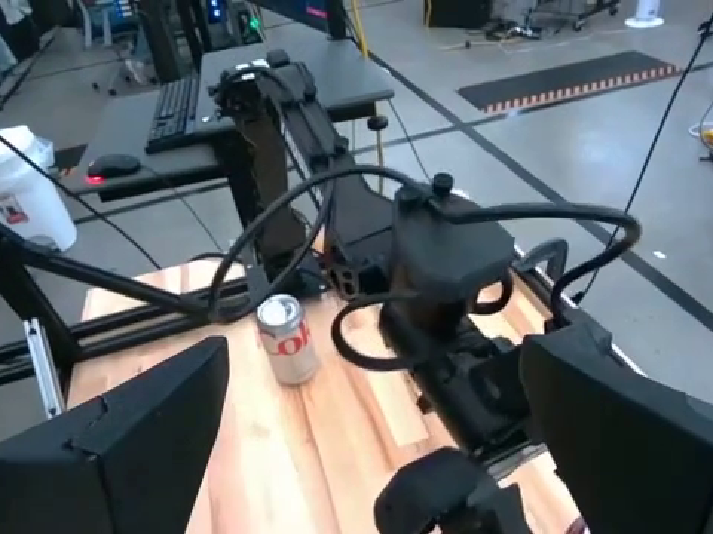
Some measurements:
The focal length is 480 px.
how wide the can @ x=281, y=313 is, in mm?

Something like 61 mm.

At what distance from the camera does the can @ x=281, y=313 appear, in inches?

Roughly 24.1 in.

